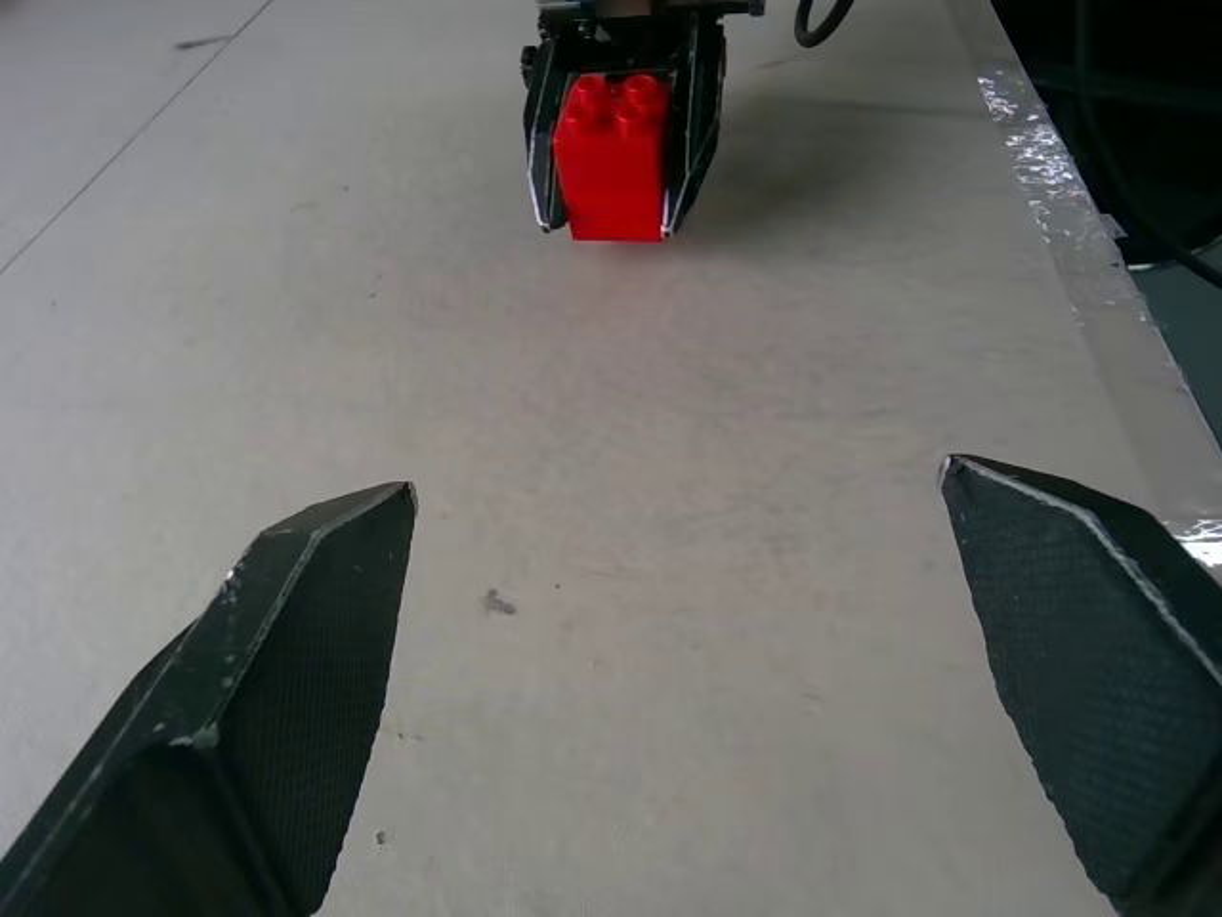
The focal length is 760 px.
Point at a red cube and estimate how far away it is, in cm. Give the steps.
Position in the image: (615, 132)
Edges: (606, 239), (613, 81)
Size in the image = √((613 − 606)² + (239 − 81)²) = 158 px
Real size ≈ 4.7 cm
Depth = focal length × real size ÷ size in the image = 760 × 4.7 ÷ 158 = 22.6 cm
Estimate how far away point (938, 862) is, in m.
0.131
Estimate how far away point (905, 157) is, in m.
0.279
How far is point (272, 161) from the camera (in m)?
0.319
